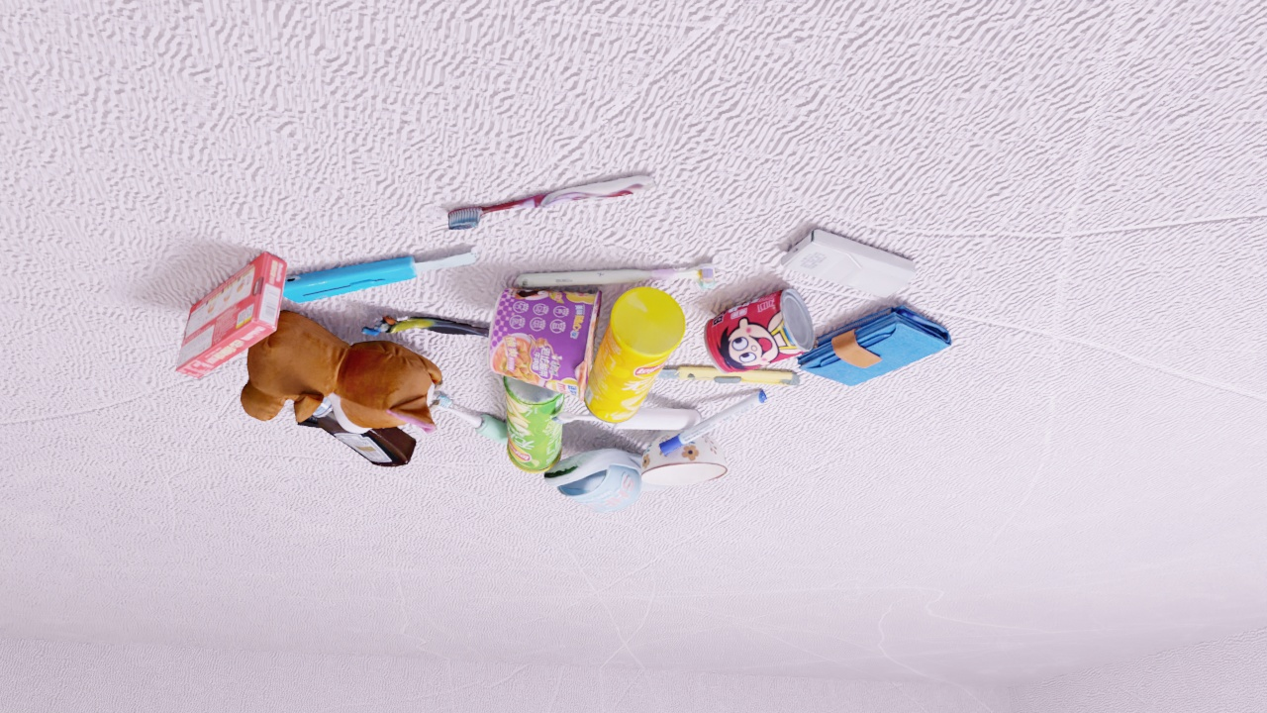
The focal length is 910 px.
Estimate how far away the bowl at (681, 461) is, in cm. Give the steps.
Opposite edges: (641, 464), (725, 459)
Actual size across the line of sight ≈ 10.9 cm
Size in the image = √((725 - 641)² + (464 - 459)²) = 84 px
Depth = focal length × actual size / size in the image = 910 × 10.9 / 84 = 118.1 cm
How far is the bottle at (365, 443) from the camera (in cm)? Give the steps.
Opposite edges: (307, 418), (411, 459)
Actual size across the line of sight ≈ 13.5 cm
Size in the image = √((411 - 307)² + (459 - 418)²) = 112 px
Depth = focal length × actual size / size in the image = 910 × 13.5 / 112 = 109.7 cm
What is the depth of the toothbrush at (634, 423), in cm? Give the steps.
Opposite edges: (556, 418), (701, 418)
Actual size across the line of sight ≈ 17.1 cm
Size in the image = 701 - 556 = 145 px
Depth = focal length × actual size / size in the image = 910 × 17.1 / 145 = 107.3 cm
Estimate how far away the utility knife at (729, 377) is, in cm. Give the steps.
Opposite edges: (661, 371), (800, 379)
Actual size across the line of sight ≈ 16.1 cm
Size in the image = √((800 - 661)² + (379 - 371)²) = 139 px
Depth = focal length × actual size / size in the image = 910 × 16.1 / 139 = 105.4 cm
